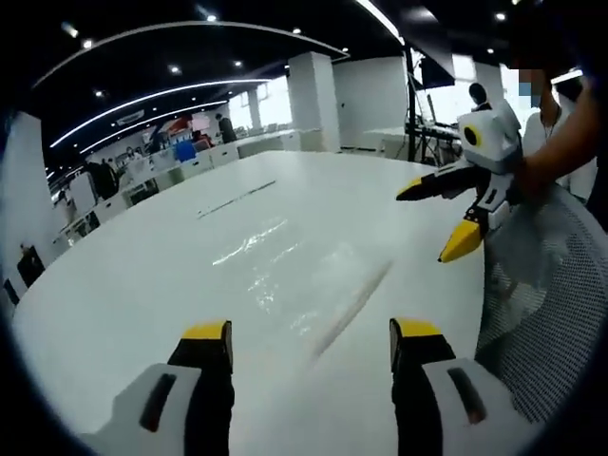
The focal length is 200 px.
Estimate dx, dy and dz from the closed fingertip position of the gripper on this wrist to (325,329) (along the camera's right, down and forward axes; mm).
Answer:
(19, 53, 67)

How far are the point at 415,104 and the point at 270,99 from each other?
520.9 cm

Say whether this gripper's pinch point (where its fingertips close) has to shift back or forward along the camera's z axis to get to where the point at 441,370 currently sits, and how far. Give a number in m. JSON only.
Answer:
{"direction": "back", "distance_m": 0.075}

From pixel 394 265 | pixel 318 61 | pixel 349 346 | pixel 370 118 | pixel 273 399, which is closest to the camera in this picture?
pixel 273 399

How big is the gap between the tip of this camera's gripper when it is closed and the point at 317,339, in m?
0.083

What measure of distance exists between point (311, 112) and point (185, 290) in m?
4.407

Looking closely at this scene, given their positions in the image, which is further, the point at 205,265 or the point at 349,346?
the point at 205,265

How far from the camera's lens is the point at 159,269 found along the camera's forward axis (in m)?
0.297

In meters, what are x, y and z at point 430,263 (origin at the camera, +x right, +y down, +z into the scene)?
(0.173, 0.048, 0.247)

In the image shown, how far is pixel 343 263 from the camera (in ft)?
0.905

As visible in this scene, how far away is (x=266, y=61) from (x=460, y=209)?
5.266m

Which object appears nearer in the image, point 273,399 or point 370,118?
point 273,399

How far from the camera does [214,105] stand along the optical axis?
15.838ft

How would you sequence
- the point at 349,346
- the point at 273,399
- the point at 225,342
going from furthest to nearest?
1. the point at 349,346
2. the point at 273,399
3. the point at 225,342

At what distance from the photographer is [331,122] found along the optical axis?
394.7cm

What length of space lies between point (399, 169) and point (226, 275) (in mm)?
643

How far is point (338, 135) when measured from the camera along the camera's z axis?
4.236 m

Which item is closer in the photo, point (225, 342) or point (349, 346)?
point (225, 342)

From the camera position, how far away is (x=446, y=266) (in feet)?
0.774

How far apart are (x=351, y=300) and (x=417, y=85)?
969 mm

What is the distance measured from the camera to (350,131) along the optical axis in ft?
14.648

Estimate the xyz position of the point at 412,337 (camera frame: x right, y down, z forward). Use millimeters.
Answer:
(50, 53, 79)

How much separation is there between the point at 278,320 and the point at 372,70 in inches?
201.93

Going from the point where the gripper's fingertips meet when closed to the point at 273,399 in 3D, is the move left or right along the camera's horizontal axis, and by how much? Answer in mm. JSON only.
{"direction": "left", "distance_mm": 29}

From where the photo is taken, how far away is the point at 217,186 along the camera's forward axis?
0.696 metres

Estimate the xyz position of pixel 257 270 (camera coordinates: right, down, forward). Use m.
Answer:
(-0.074, 0.059, 0.281)

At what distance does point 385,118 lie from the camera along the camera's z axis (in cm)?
382.7
